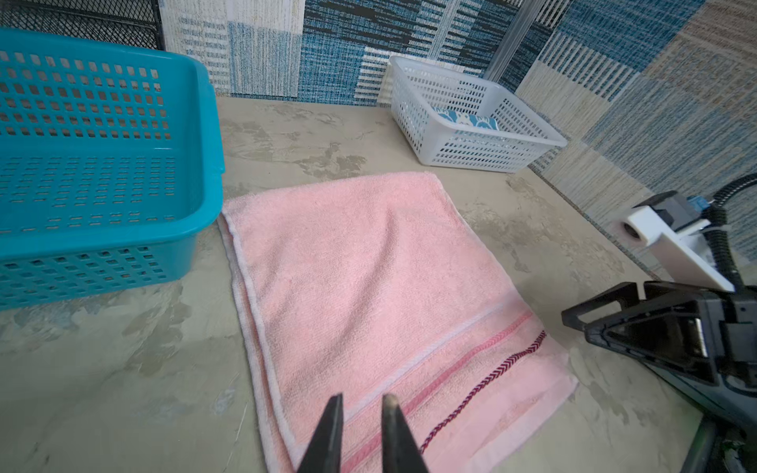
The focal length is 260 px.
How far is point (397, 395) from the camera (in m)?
0.249
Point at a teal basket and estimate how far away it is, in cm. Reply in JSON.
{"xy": [111, 155], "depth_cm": 32.3}
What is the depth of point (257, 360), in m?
0.234
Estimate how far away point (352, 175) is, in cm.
44.8
